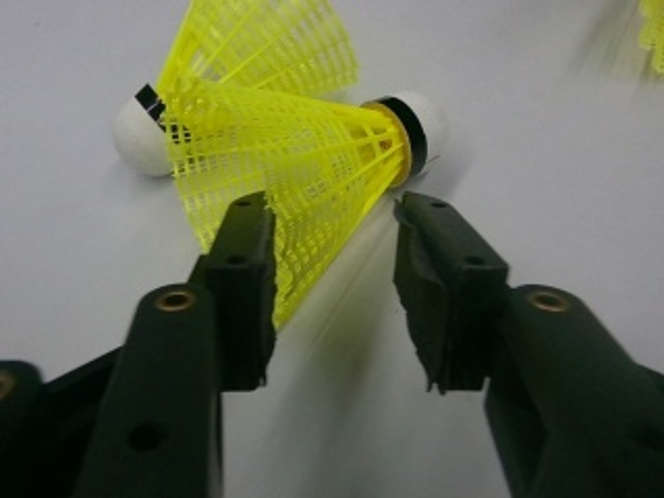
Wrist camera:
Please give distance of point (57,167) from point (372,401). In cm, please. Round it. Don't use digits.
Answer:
Fourteen centimetres
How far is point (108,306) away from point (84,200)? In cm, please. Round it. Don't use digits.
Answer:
Five centimetres
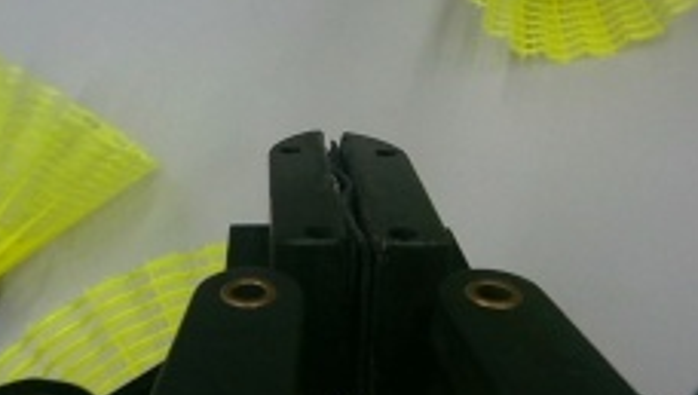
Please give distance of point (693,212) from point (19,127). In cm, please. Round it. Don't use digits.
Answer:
Seventeen centimetres
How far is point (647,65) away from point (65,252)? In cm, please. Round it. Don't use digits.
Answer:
Seventeen centimetres
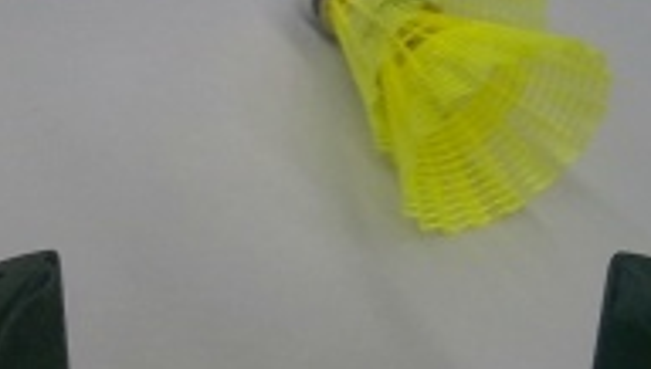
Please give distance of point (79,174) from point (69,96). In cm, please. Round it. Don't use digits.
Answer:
Three centimetres
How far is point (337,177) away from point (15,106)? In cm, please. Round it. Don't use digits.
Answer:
Ten centimetres
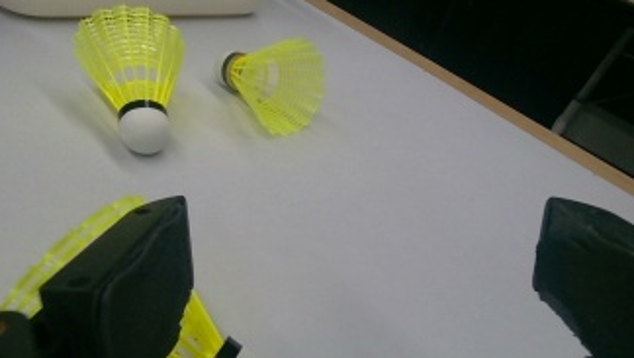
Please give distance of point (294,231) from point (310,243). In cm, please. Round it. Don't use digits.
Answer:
One centimetre
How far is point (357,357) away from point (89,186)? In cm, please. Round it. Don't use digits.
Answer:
Fifteen centimetres
